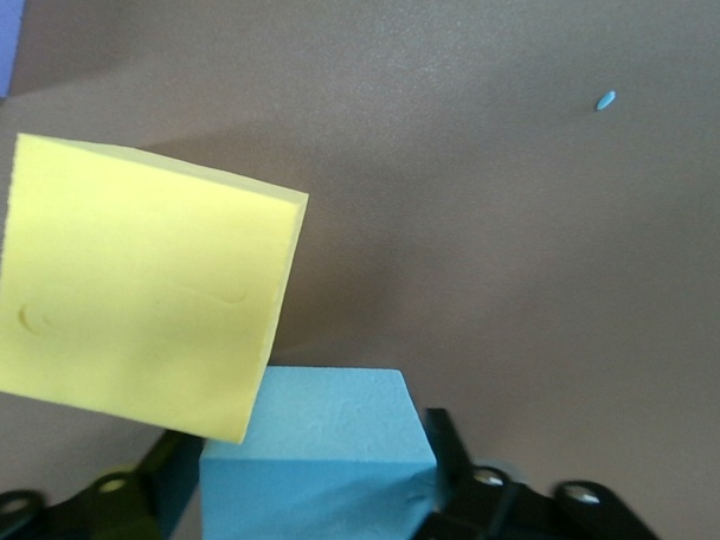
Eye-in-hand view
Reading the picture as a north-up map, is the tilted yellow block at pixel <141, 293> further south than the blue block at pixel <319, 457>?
No

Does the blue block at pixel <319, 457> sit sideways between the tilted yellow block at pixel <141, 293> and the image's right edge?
Yes

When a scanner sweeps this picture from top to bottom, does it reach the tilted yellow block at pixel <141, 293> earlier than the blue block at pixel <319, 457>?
Yes

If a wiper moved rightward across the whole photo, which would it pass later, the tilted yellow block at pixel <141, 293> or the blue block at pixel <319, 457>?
The blue block

